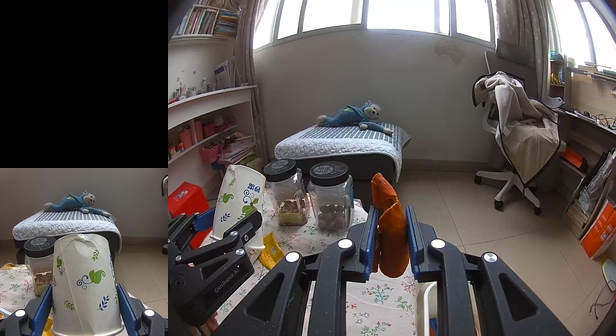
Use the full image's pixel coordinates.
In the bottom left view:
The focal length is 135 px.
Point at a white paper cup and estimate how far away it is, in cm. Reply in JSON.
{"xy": [85, 284], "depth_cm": 8.8}
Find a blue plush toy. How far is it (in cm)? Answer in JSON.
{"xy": [72, 204], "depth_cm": 87.2}
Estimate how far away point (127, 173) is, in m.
1.01
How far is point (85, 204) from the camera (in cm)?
88.9
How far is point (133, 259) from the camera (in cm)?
109.3
